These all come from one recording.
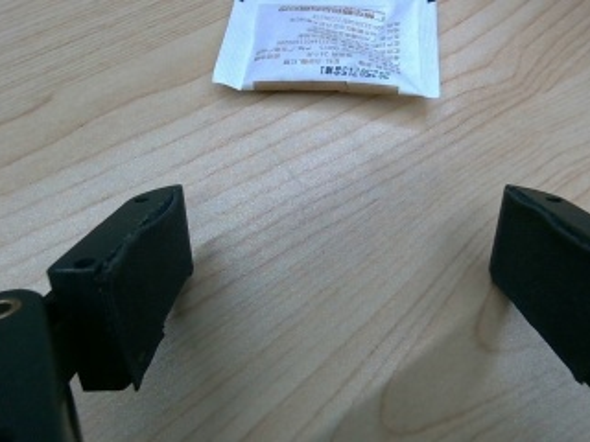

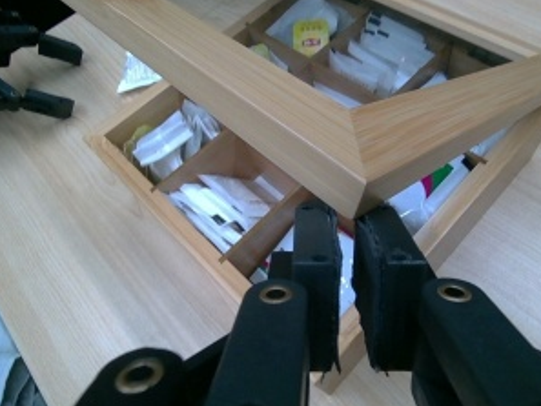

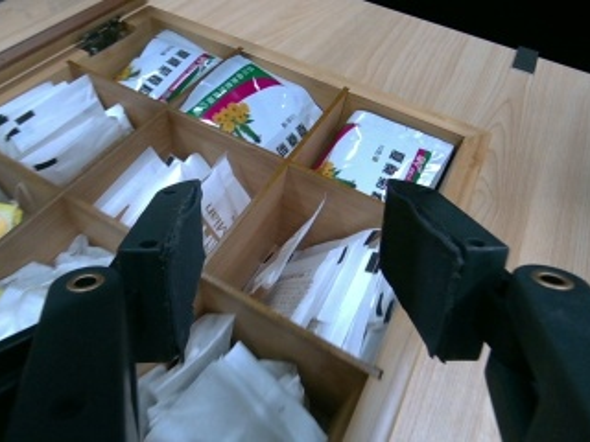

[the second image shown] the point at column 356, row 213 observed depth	3.6 in
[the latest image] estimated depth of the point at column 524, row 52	17.0 in
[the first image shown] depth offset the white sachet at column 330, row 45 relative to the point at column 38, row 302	2.4 in
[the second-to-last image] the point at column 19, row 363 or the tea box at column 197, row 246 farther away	the point at column 19, row 363
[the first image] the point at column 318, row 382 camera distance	3.6 in
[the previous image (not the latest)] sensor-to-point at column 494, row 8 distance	14.5 in
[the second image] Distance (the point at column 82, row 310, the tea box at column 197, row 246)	5.5 in
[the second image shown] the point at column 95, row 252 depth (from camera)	13.0 in
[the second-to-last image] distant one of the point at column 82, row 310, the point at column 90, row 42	the point at column 90, row 42
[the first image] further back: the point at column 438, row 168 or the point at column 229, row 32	the point at column 229, row 32
